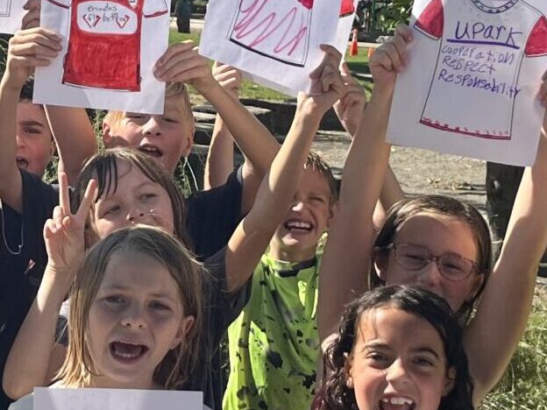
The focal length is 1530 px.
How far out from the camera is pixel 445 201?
3.45 m

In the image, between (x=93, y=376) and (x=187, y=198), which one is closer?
(x=93, y=376)

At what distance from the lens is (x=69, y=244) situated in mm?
3065

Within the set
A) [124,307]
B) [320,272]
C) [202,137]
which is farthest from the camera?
[202,137]

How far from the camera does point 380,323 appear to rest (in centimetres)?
296

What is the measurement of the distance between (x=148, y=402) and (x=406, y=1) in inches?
202

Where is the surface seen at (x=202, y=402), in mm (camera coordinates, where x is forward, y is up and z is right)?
(2709, -351, -127)

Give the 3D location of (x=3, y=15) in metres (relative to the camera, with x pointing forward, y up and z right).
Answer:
(4.00, 0.50, -0.71)

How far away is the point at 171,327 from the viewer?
9.77 ft

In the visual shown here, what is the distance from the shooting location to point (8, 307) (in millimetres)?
3459

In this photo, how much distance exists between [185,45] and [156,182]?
342 mm

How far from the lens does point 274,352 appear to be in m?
3.88

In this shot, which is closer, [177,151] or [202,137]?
[177,151]

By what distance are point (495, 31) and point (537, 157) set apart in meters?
0.30

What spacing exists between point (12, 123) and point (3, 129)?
0.03 metres

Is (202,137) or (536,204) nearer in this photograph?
(536,204)

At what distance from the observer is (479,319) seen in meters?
3.16

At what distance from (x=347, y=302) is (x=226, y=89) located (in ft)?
2.59

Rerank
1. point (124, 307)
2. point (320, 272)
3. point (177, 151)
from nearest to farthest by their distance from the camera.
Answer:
1. point (124, 307)
2. point (320, 272)
3. point (177, 151)

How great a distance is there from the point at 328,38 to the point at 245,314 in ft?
2.53

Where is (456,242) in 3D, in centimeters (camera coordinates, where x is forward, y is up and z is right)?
(335, -8, 39)

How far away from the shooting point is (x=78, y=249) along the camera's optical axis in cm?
308

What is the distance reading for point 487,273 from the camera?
342cm
